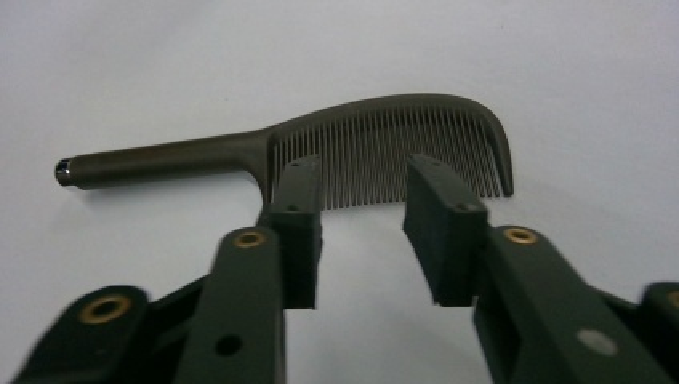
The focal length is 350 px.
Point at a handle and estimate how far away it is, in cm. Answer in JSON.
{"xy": [229, 152], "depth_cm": 16.5}
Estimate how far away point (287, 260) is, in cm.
7.8
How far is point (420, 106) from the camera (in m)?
0.156
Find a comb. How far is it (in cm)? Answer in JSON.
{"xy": [364, 133], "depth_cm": 15.8}
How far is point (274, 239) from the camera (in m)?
0.074
